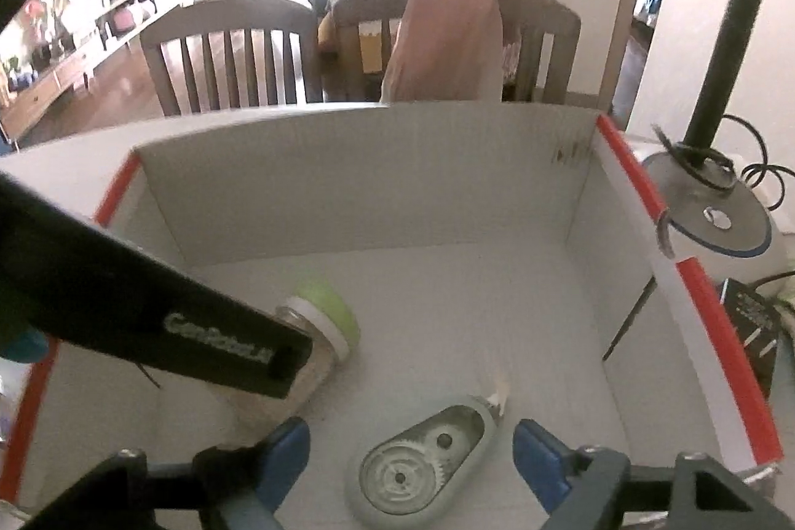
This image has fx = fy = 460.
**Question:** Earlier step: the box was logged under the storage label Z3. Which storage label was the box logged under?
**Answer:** Z3

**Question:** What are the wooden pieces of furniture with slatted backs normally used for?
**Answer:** Sitting on

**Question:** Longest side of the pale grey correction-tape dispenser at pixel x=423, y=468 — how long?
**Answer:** Around 8.7 cm

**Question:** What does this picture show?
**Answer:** A gripper is held over an open pale box containing a correction-tape dispenser and a container with a green and white lid.

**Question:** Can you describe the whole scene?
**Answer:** An open, pale box with red strips along its side edges sits in a room, with a correction-tape dispenser and a green-lidded container inside it. Dark gripper parts reach into the view from the left and the bottom. Behind the box are slatted chairs, and to the right is a dark pole on a round base with black cables.

